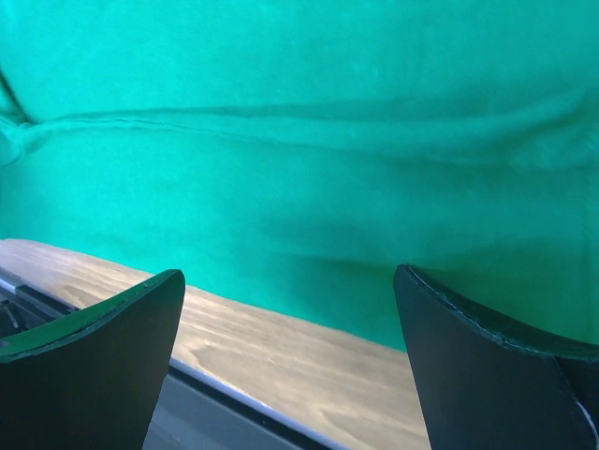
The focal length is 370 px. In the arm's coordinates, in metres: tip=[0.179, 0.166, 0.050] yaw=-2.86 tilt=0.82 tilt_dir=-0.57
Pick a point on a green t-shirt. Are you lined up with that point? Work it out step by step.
Green t-shirt: at (279, 150)
Going straight down, the gripper lands at: (324, 255)
Error right in the image ≈ -0.022 m
Error up in the image ≈ 0.047 m
Image right, in the arm's axes = (cos(yaw), sin(yaw)) = (cos(-2.86), sin(-2.86)) = (-0.961, -0.278)
Image up, in the arm's axes = (-sin(yaw), cos(yaw)) = (0.278, -0.961)
Move = error right × image right + error up × image up = -0.022 × (-0.961, -0.278) + 0.047 × (0.278, -0.961) = (0.034, -0.039) m
Target = tip + move = (0.179, 0.166) + (0.034, -0.039) = (0.213, 0.127) m
Length of the move = √(0.034² + (-0.039)²) = 0.052 m
Lined up (within 0.02 m)? 0.052 ≥ 0.02, so no
